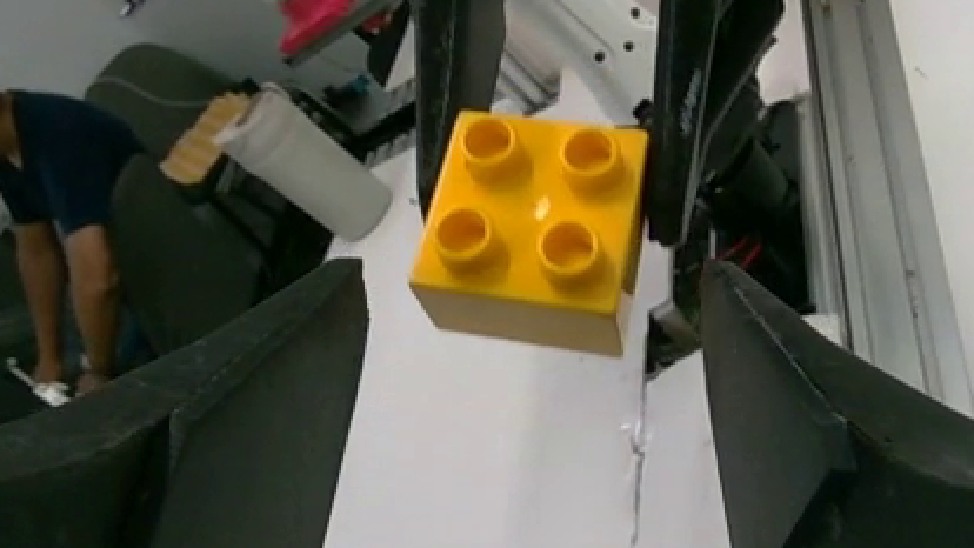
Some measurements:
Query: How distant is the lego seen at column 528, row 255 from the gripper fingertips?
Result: ~1.4 cm.
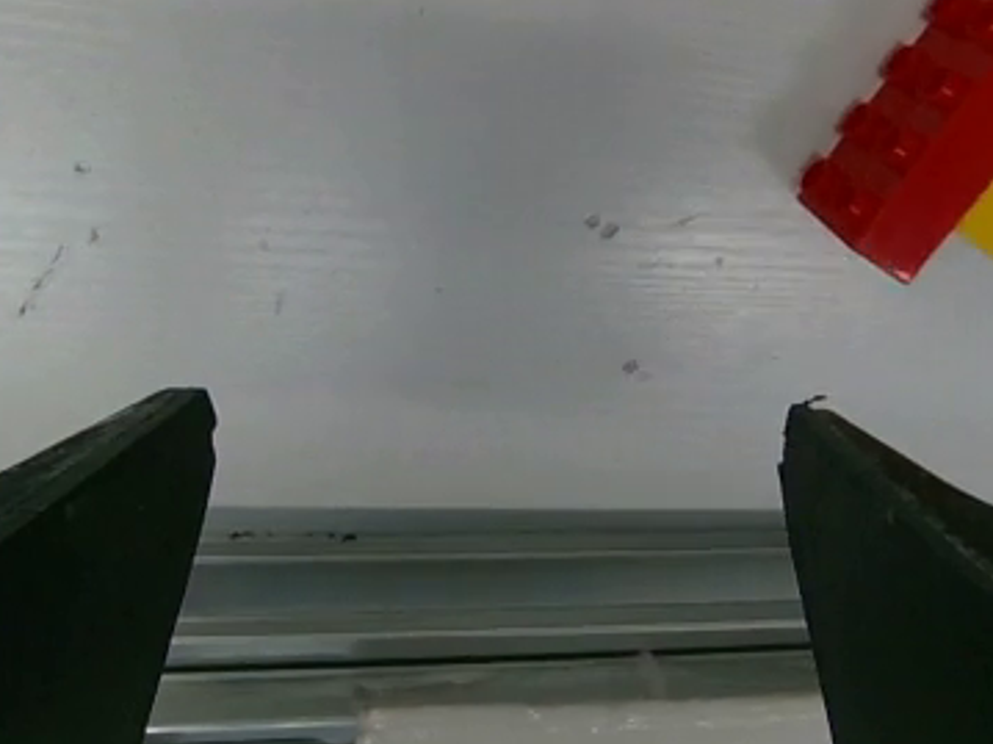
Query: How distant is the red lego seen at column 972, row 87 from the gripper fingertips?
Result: ~14.3 cm.
